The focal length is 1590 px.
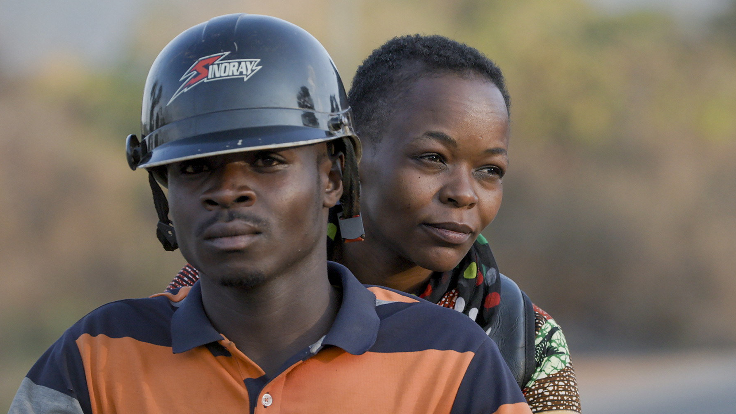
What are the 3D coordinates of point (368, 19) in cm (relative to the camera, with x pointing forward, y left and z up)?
(3296, -2, 388)

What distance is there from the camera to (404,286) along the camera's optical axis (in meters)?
6.97

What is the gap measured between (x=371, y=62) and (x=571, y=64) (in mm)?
26095

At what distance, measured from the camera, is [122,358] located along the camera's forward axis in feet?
16.1

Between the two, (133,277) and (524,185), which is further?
(524,185)

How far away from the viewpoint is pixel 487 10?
1392 inches

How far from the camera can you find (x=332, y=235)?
7001mm

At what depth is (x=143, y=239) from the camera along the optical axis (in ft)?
78.3

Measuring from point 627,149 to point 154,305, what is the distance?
88.4ft

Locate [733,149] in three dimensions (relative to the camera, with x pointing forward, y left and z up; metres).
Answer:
(31.69, -7.29, 1.14)

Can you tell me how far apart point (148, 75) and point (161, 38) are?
850 inches

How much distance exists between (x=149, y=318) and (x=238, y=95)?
2.61 ft

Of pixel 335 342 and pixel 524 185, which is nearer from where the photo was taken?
pixel 335 342

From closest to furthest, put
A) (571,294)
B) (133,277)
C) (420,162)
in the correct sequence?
(420,162) < (133,277) < (571,294)

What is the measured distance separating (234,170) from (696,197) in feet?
87.9

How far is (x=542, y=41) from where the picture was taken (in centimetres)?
3370

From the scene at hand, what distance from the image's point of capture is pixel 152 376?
4859 millimetres

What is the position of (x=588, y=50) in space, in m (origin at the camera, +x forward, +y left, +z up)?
(33.35, -4.61, 3.29)

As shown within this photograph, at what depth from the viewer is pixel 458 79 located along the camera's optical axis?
666 cm

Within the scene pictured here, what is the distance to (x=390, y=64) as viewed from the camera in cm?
712

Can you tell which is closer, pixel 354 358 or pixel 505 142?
pixel 354 358

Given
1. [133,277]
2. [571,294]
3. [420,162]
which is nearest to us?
[420,162]

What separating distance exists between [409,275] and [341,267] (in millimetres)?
1376
